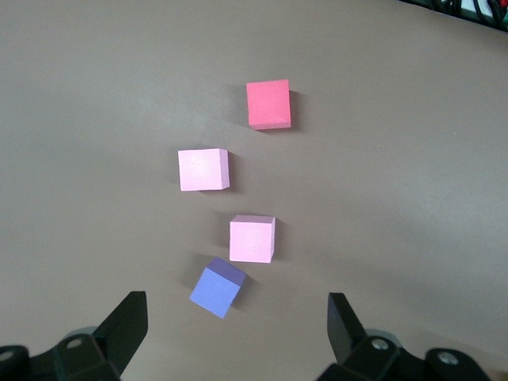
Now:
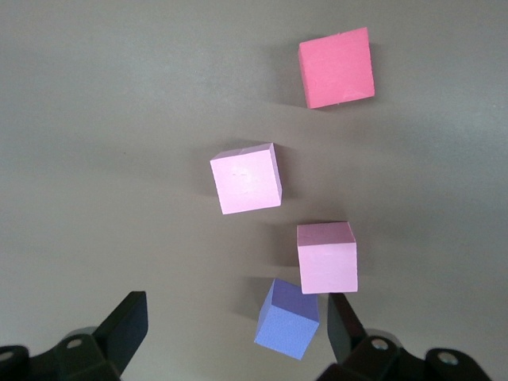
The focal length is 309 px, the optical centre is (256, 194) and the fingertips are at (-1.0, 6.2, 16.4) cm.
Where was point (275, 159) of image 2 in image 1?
[226, 161]
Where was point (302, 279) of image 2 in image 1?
[231, 249]
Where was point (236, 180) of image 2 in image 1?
[193, 167]
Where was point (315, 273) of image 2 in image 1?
[240, 245]
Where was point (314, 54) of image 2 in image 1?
[255, 91]
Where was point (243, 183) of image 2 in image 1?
[198, 170]
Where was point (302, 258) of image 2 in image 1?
[232, 231]
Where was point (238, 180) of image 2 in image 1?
[195, 167]
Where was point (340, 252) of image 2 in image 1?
[260, 230]
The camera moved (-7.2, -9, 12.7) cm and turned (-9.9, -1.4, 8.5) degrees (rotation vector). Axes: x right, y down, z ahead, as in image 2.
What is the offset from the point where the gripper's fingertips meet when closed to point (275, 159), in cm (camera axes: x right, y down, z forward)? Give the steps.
Match in image 1: (226, 161)
Lens distortion: small
Corrected for the turn = (226, 161) rotated by (9.9, 1.4, -8.5) degrees = (224, 110)
Shift in x = 224 - 275 = -51 px
Pixels from centre = 224 - 256 = -32 px
Depth = (focal length * move right - pixels from centre * move ahead) / shift = (309 * (-7.2) - (-32) * 12.7) / (-51) = (-2224.8 - (-406.4)) / (-51) = -1818.4 / (-51) = 35.7 cm
Right of the camera = (x - centre x) * depth / focal length = (275 - 256) * 35.7 / 309 = 2.2 cm
Down from the camera = (y - centre y) * depth / focal length = (159 - 194) * 35.7 / 309 = -4.0 cm
Offset = (right, down, depth) - fingertips = (2.2, -4.0, 35.7) - (-1.0, 6.2, 16.4) = (3.2, -10.2, 19.3) cm
Is that point where the fingertips would close? no
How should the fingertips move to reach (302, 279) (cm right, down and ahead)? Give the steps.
Match in image 1: (231, 249)
Lens distortion: small
Corrected for the turn = (231, 249) rotated by (9.9, 1.4, -8.5) degrees = (243, 198)
Shift in y = 198 - 279 = -81 px
Pixels from centre = 198 - 194 = 4 px
Depth = (focal length * move down - pixels from centre * move ahead) / shift = (309 * (-9) - 4 * 12.7) / (-81) = (-2781 - 50.8) / (-81) = -2831.8 / (-81) = 35.0 cm
Right of the camera = (x - centre x) * depth / focal length = (302 - 256) * 35.0 / 309 = 5.2 cm
Down from the camera = (y - centre y) * depth / focal length = (279 - 194) * 35.0 / 309 = 9.6 cm
Offset = (right, down, depth) - fingertips = (5.2, 9.6, 35.0) - (-1.0, 6.2, 16.4) = (6.2, 3.4, 18.6) cm
Is that point where the fingertips would close? no
